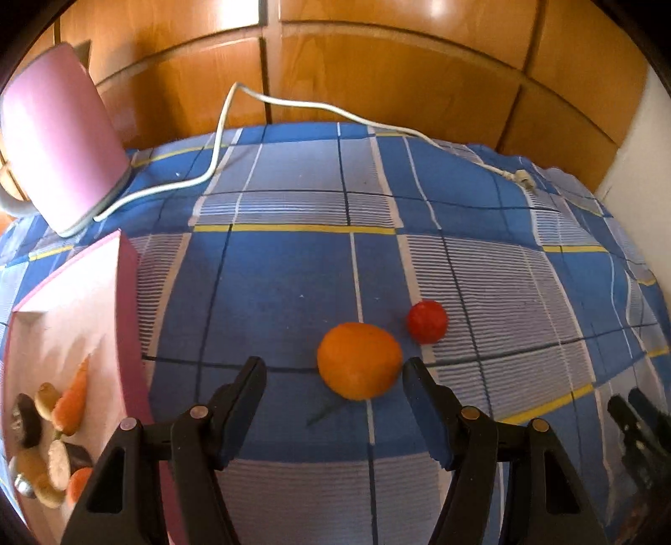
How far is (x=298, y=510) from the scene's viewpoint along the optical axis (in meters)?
0.092

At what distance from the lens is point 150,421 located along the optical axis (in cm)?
10.0

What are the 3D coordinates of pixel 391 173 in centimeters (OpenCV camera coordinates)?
(6.0, -12.1, 24.0)

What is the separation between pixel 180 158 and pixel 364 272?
271 millimetres

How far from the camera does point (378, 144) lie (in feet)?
0.839

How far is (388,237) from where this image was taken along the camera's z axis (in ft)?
0.632

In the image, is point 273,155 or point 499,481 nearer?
point 499,481

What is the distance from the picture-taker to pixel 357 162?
246 millimetres

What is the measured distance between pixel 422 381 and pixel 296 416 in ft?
0.223

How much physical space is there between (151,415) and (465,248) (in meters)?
0.252

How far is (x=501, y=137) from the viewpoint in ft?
1.021

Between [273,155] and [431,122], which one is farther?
[431,122]

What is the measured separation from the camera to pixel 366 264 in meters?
0.178

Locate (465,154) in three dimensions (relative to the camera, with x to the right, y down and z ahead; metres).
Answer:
(0.189, -0.197, 0.295)

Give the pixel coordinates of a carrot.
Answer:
[74, 398]

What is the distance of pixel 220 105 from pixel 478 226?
0.365 metres

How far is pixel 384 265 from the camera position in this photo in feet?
0.585

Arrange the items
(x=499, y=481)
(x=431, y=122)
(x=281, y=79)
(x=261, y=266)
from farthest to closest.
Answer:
(x=431, y=122), (x=281, y=79), (x=261, y=266), (x=499, y=481)
